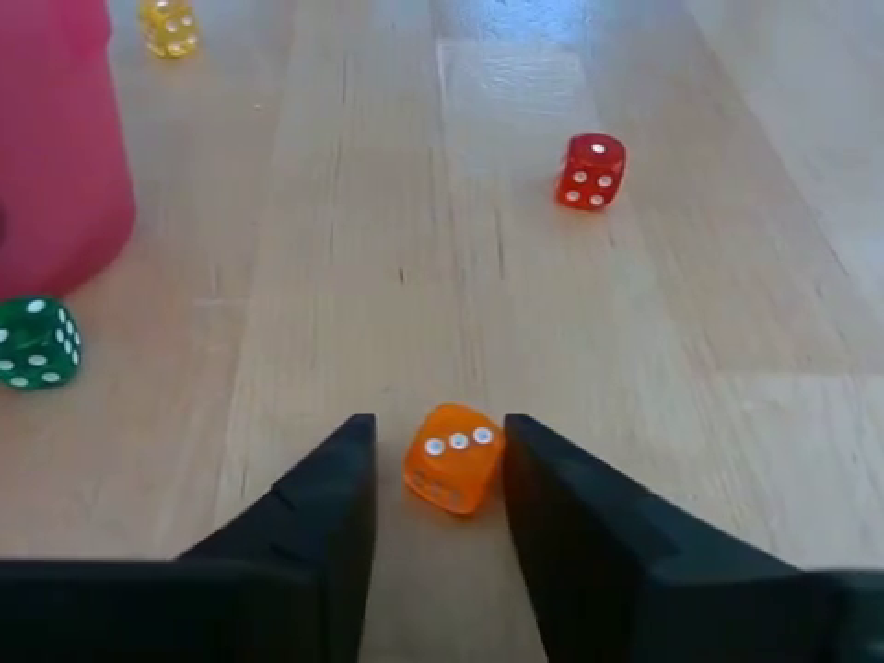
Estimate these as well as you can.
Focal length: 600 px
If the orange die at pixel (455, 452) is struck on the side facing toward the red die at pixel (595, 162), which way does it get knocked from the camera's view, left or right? left
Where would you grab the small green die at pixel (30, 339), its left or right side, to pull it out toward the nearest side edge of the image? left
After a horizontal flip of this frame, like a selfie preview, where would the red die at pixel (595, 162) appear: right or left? left
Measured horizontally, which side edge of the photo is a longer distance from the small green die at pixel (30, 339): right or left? right
